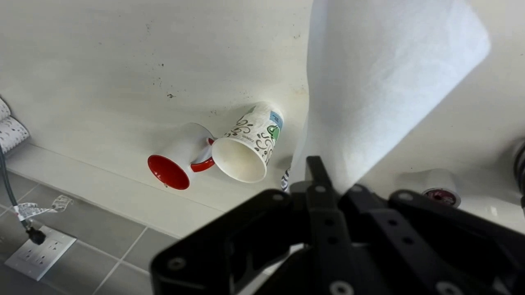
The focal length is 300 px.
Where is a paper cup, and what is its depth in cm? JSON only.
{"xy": [238, 165], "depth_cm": 47.2}
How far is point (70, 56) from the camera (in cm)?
61.5
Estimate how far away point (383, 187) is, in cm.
51.5
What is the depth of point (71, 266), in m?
0.728
